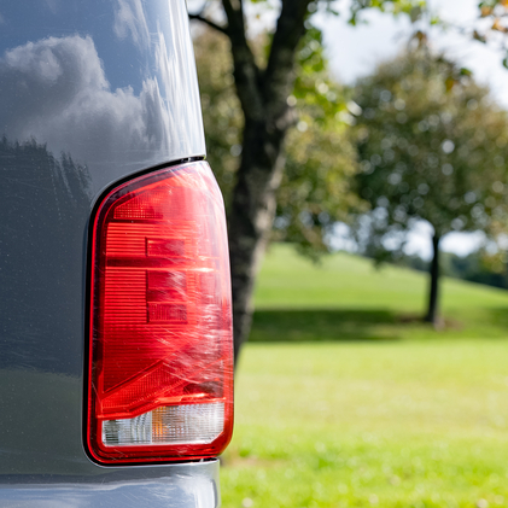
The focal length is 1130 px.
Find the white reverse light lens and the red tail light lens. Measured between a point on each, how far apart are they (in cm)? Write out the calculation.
White reverse light lens: at (168, 426), depth ~ 152.3 cm
Red tail light lens: at (162, 321), depth ~ 151.4 cm
Difference in the image plane ~ 14.2 cm
Depth difference = 152.3 - 151.4 = 0.9 cm
Straight-line distance = sqrt(difference in the image plane**2 + depth difference**2) = sqrt(14.2**2 + 0.9**2) = 14.2 cm
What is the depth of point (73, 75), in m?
1.49
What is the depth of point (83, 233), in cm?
149.8
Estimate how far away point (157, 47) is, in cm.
151.3
